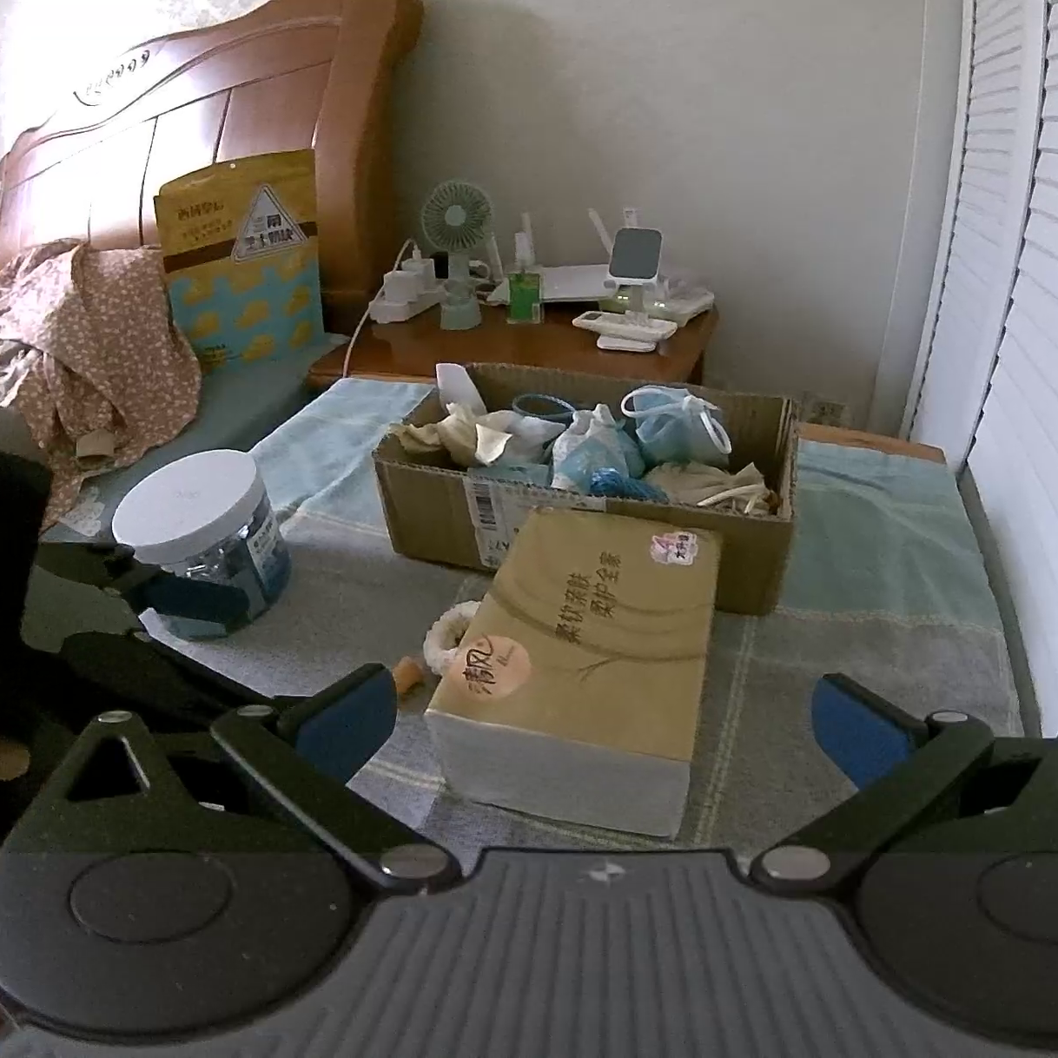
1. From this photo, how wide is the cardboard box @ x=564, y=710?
9.0 centimeters
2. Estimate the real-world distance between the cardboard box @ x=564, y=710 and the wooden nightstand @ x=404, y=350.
70.8 centimeters
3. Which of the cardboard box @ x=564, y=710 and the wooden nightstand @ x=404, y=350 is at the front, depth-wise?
The cardboard box
